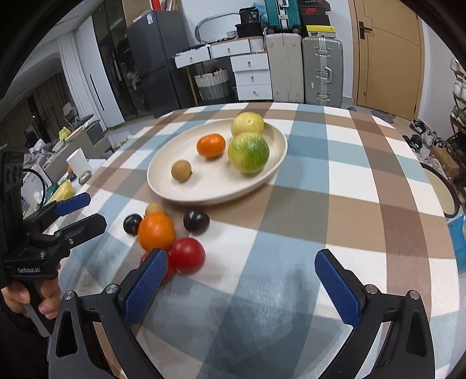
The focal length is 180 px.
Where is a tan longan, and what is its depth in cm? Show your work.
Location: (181, 171)
Opposite edges: (176, 161), (186, 181)
Size in the image = sqrt((186 - 176)^2 + (181 - 161)^2) = 22 px
True size: about 3.0 cm
Depth = focal length * true size / size in the image = 180 * 3.0 / 22 = 24.5 cm
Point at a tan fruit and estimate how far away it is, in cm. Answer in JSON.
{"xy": [156, 208], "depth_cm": 18.6}
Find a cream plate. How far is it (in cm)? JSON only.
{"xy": [175, 187], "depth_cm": 23.7}
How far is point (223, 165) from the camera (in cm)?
25.4
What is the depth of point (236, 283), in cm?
14.2
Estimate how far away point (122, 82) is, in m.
1.81
